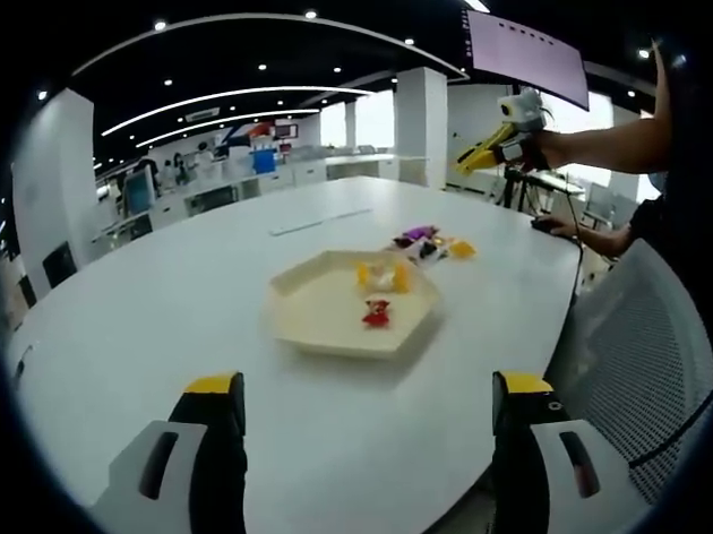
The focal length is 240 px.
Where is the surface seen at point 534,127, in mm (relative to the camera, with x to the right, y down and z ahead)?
(292, -237, 264)

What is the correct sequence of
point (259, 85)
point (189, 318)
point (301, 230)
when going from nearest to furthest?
point (189, 318) < point (301, 230) < point (259, 85)

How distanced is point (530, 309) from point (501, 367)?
0.128 metres

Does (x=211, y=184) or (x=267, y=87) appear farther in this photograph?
(x=267, y=87)

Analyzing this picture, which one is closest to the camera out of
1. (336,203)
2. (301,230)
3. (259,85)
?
(301,230)

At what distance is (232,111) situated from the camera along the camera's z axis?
4876mm

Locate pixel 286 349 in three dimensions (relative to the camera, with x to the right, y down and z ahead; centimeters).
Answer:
(-7.8, 9.1, 24.8)

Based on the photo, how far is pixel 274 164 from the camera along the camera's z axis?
7.608 feet

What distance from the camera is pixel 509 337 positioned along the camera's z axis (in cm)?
23.7

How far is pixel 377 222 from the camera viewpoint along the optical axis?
1.996ft

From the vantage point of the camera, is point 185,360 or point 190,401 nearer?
point 190,401

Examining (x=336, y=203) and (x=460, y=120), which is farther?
(x=460, y=120)

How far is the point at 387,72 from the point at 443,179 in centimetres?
264.6

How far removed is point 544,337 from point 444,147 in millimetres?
4728

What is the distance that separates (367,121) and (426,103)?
2.191 metres

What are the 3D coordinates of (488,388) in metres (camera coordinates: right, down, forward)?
(0.126, 0.116, 0.183)

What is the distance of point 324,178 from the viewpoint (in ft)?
8.575

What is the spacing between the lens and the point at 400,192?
918mm

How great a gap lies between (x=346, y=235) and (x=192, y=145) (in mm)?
7082

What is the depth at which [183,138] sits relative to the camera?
4674 millimetres

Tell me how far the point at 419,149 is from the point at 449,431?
14.929ft

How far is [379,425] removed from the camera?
166 millimetres

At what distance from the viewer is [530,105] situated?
245mm
